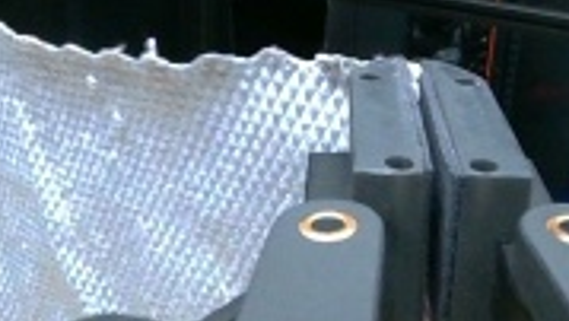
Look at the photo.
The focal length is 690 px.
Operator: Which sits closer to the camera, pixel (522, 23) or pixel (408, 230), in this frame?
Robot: Pixel (408, 230).
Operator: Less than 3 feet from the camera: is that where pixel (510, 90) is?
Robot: No.
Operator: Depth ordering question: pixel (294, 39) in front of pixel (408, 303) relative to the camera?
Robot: No.
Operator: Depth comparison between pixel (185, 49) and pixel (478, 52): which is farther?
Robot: Pixel (478, 52).
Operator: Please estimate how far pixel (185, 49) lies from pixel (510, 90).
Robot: 3.3 feet.
